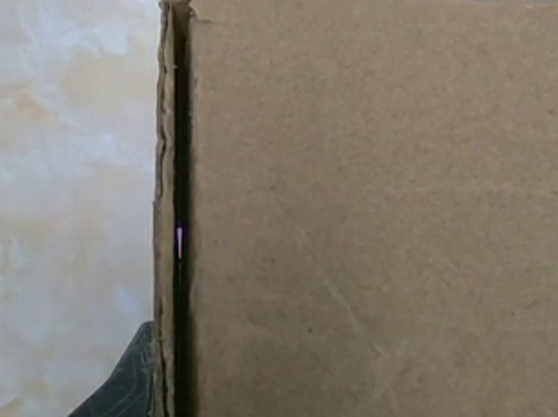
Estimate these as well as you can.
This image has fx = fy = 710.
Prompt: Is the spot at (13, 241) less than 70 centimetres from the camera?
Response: yes

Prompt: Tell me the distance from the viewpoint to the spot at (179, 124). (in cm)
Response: 8.2 centimetres or so.

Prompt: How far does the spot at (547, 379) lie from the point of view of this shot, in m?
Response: 0.068 metres, roughly.

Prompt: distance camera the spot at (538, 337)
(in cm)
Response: Around 7.0 centimetres.

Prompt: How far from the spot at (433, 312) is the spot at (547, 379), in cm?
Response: Estimated: 1.2 centimetres.

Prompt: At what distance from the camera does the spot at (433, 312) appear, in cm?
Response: 7.0 centimetres from the camera.

